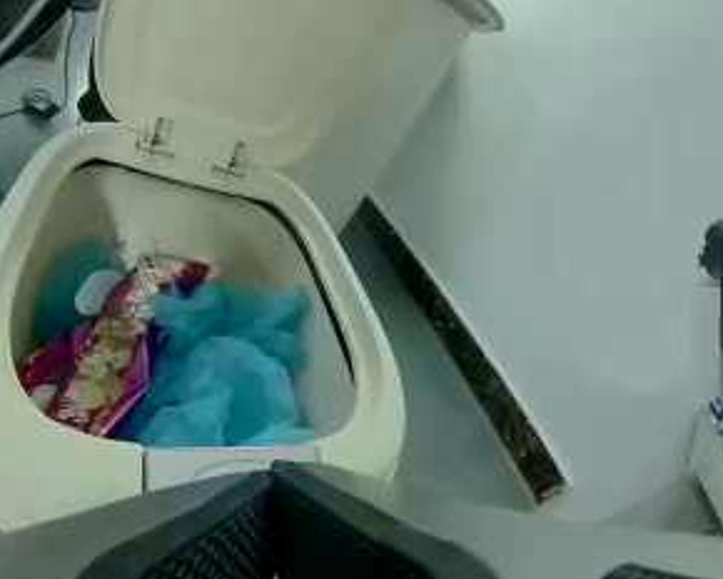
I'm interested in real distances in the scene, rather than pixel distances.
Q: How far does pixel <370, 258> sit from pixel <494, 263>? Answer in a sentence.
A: The Euclidean distance from pixel <494, 263> to pixel <370, 258> measures 41.1 centimetres.
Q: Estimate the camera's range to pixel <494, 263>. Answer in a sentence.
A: Judging by eye, pixel <494, 263> is 107.5 centimetres from the camera.
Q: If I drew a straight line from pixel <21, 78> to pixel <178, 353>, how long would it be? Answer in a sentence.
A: Pixel <178, 353> lies at a distance from pixel <21, 78> of about 148.7 centimetres.
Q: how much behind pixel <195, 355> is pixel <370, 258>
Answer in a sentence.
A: Along the optical axis, pixel <370, 258> lies beyond pixel <195, 355> by 105.3 centimetres.
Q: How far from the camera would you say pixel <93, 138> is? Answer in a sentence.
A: From the lens, pixel <93, 138> is about 20.8 centimetres away.
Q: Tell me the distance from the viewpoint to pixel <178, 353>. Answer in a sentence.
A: From the viewpoint of this photo, pixel <178, 353> is 24.4 centimetres away.
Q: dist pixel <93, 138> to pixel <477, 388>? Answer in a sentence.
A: In the real scene, pixel <93, 138> and pixel <477, 388> are separated by 105.3 centimetres, point to point.
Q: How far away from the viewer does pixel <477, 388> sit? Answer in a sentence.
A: Pixel <477, 388> is at a depth of 104.8 centimetres.
